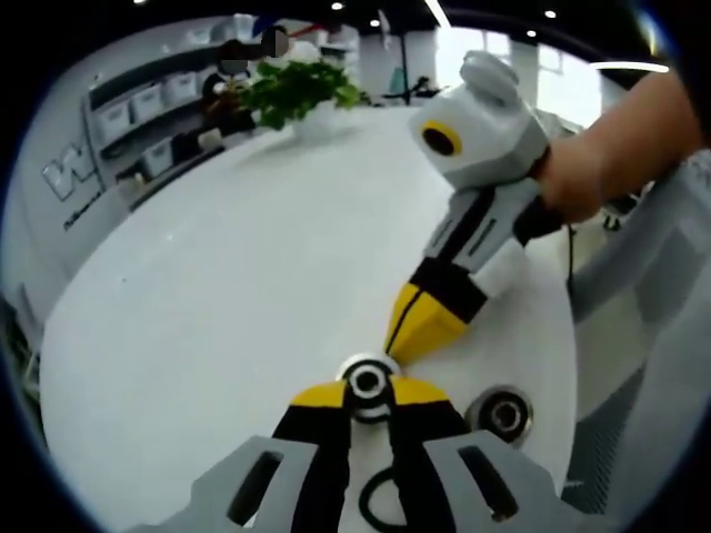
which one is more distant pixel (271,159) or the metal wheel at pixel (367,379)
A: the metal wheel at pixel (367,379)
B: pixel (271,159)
B
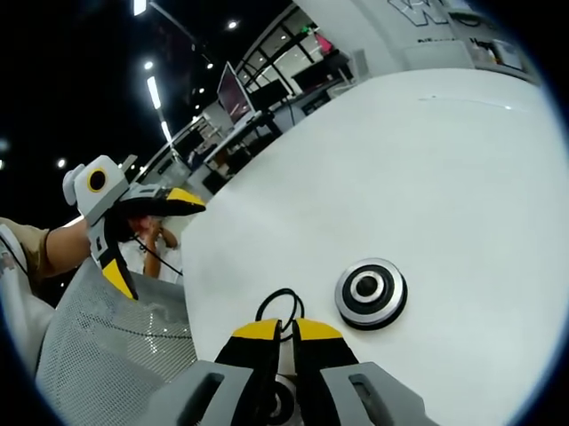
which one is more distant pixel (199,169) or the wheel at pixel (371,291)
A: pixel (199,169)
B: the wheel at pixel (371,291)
A
